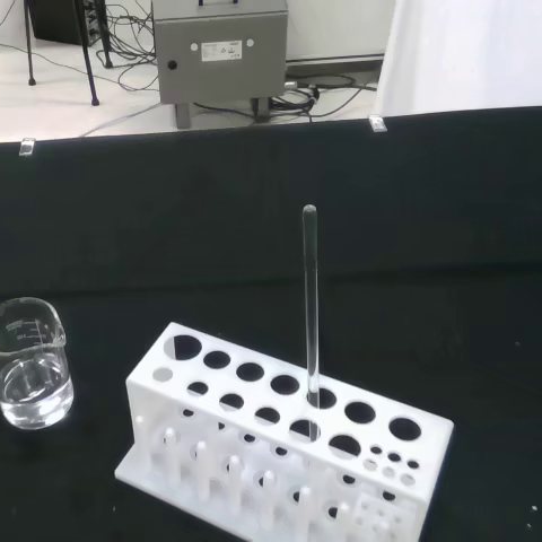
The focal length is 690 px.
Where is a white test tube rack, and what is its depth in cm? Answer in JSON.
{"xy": [289, 446], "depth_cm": 47.5}
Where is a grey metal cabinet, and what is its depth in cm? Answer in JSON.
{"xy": [223, 46], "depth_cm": 236.7}
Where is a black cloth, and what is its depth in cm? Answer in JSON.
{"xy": [158, 236], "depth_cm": 81.5}
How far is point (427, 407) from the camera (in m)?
0.604
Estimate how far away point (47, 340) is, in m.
0.610
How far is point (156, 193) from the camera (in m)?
0.885
